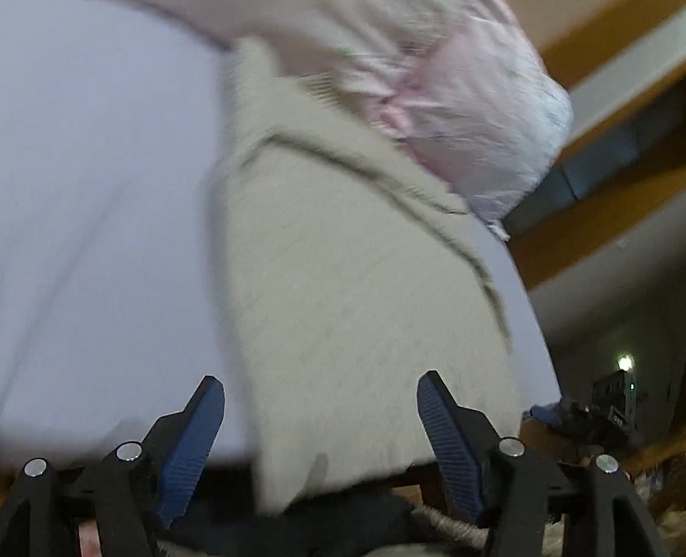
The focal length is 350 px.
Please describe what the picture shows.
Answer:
A beige knitted garment lies spread on a pale bed beside floral-patterned bedding, with two dark gripper fingers visible at the bottom of the view.
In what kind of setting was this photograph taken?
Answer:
A bedroom, at a bed
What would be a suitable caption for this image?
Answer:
A robotic gripper faces a beige knitted garment laid out on a bed.
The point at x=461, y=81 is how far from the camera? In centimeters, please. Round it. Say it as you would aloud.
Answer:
Fifty centimetres
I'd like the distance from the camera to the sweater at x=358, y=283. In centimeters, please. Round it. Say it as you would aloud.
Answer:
Thirty centimetres
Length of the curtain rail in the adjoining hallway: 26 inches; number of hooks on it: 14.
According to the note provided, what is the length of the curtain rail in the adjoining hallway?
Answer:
26 inches
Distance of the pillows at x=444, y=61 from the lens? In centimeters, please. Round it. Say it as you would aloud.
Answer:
Fifty centimetres
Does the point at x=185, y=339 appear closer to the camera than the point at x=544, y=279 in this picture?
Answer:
Yes
